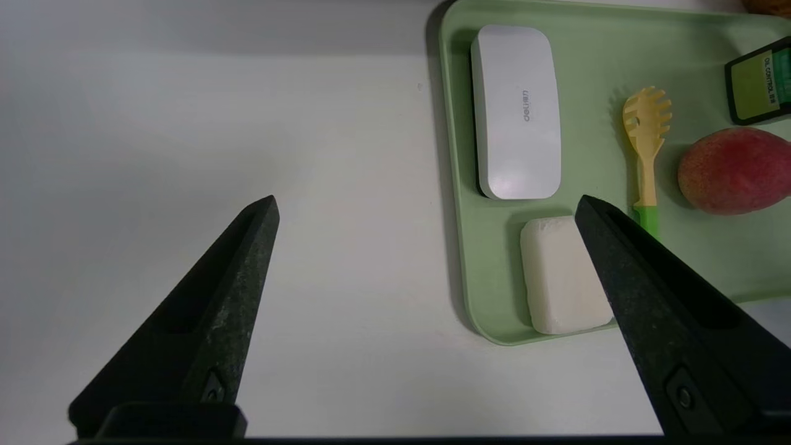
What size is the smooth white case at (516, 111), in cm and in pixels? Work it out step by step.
Actual size ≈ 12.9 cm
Edge pixels: (511, 26), (522, 198)
Apparent size = √((522 - 511)² + (198 - 26)²) = 172 px
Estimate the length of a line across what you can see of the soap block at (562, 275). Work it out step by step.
Actual size ≈ 8.4 cm
Edge pixels: (550, 217), (575, 331)
Apparent size = √((575 - 550)² + (331 - 217)²) = 117 px
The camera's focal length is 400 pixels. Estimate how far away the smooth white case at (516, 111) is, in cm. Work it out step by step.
Distance = focal length · actual size / apparent size = 400 · 12.9 / 172 = 30.0 cm
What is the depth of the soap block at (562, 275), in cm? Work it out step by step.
Distance = focal length · actual size / apparent size = 400 · 8.4 / 117 = 28.7 cm
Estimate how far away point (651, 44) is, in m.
0.36
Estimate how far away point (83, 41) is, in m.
0.26
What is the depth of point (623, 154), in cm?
34.4
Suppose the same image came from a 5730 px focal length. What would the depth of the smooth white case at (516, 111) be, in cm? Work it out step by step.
Distance = focal length · actual size / apparent size = 5730 · 12.9 / 172 = 429.8 cm
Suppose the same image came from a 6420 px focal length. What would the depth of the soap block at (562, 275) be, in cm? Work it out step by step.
Distance = focal length · actual size / apparent size = 6420 · 8.4 / 117 = 460.9 cm
